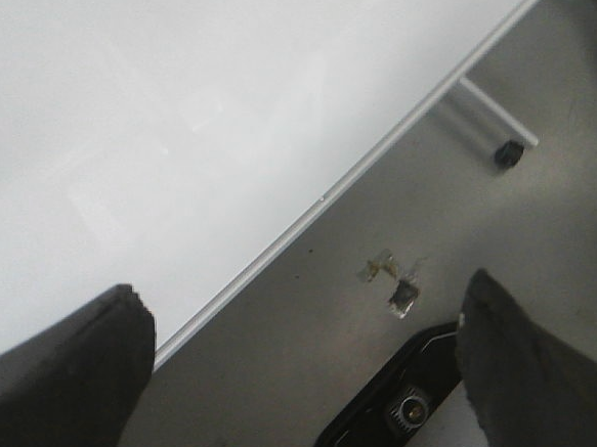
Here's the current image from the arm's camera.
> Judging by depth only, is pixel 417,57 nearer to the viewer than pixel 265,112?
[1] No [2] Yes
1
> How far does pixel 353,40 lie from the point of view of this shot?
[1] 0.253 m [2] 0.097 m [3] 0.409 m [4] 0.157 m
3
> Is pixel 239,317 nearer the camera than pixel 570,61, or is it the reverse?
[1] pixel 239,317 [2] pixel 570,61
1
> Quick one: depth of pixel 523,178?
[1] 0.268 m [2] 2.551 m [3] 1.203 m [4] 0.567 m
3
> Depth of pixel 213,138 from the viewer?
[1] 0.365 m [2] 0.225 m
1
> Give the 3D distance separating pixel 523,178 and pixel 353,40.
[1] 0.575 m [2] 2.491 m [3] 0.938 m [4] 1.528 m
3
